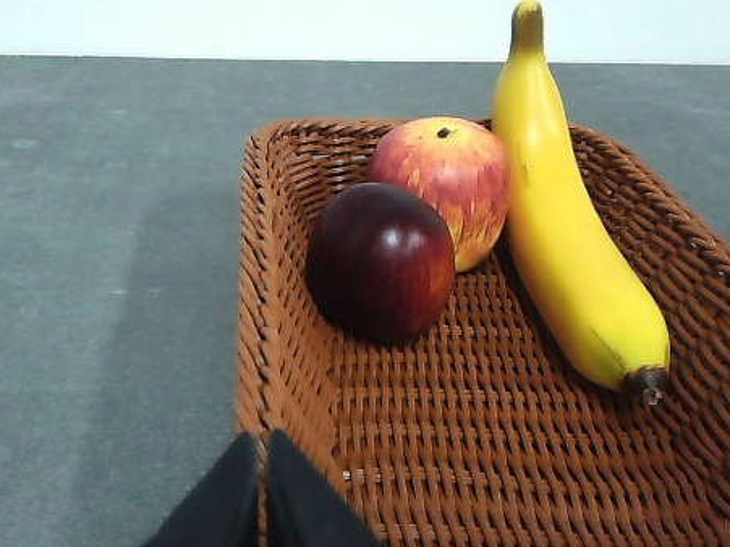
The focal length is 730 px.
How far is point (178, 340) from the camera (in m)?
0.338
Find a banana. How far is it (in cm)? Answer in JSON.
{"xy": [598, 308], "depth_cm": 29.3}
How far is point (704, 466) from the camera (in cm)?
26.5
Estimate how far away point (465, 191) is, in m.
0.338
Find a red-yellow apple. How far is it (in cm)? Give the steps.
Position in the image: (442, 157)
Edges: (401, 125), (501, 229)
Apparent size = sqrt((501 - 401)^2 + (229 - 125)^2) = 144 px
Real size ≈ 7.0 cm
Distance = focal length * real size / apparent size = 730 * 7.0 / 144 = 35.5 cm
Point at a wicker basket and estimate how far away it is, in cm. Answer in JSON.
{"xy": [568, 510], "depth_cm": 25.4}
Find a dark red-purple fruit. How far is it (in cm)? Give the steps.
Position in the image: (382, 258)
Edges: (313, 228), (448, 295)
Apparent size = sqrt((448 - 313)^2 + (295 - 228)^2) = 151 px
Real size ≈ 6.4 cm
Distance = focal length * real size / apparent size = 730 * 6.4 / 151 = 30.9 cm
